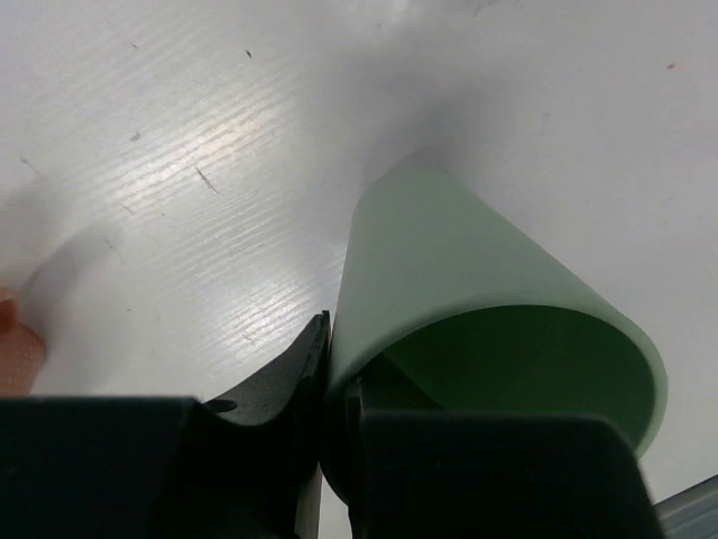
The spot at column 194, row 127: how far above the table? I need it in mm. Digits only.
0
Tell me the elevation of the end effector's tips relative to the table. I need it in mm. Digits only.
105
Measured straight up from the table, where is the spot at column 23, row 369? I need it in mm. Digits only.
29
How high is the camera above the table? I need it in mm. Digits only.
241
